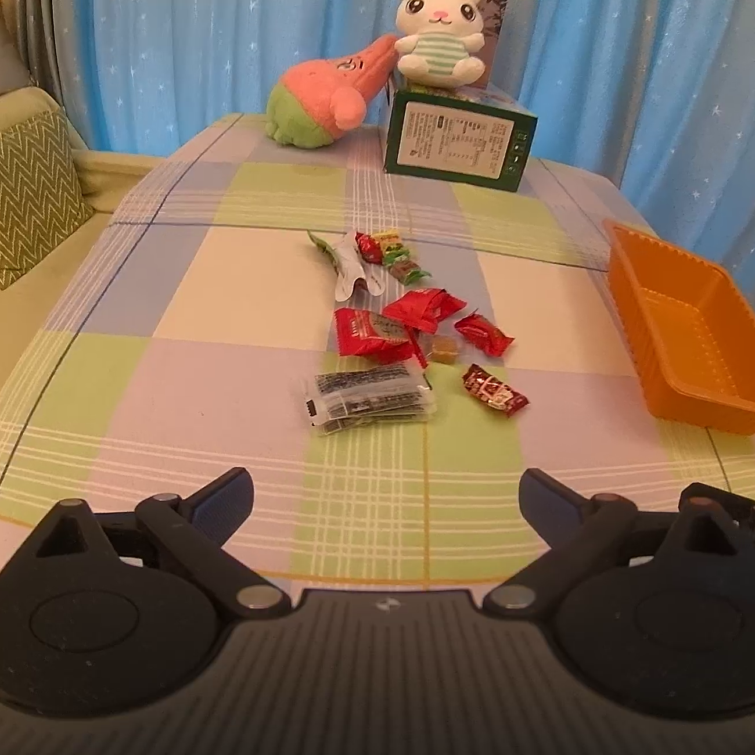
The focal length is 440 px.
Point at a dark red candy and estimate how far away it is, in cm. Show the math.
Pixel: (494, 391)
Edge pixels: (464, 373), (519, 410)
Apparent span = √((519 - 464)² + (410 - 373)²) = 66 px
Real span ≈ 5.1 cm
Distance = focal length · real span / apparent span = 440 · 5.1 / 66 = 34.0 cm
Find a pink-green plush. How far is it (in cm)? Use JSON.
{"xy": [323, 96], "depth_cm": 53.5}
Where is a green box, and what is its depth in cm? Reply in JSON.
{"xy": [459, 145], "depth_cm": 54.4}
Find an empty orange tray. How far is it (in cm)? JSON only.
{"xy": [706, 343], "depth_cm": 43.6}
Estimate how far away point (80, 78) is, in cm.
84.7
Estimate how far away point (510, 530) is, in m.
0.26
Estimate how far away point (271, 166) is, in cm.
54.3
